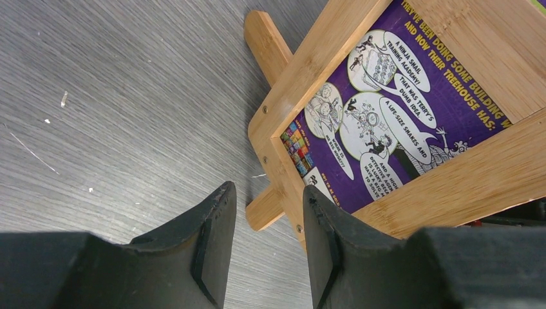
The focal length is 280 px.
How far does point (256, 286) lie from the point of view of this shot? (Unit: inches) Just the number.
14
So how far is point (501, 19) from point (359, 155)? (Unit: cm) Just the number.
9
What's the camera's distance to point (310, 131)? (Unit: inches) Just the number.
8
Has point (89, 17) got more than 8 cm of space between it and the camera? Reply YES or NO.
YES
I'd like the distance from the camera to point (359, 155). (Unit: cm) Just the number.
17
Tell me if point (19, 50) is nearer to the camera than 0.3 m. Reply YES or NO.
YES
